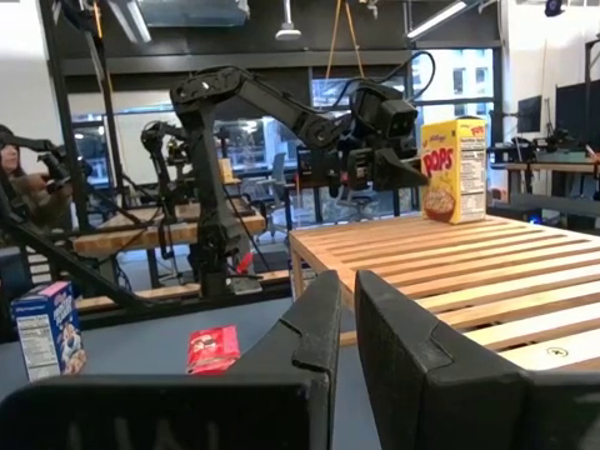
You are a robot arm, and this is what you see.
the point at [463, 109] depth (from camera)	448.1 cm
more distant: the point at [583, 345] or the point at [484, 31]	the point at [484, 31]
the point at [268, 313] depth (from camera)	76.7 cm
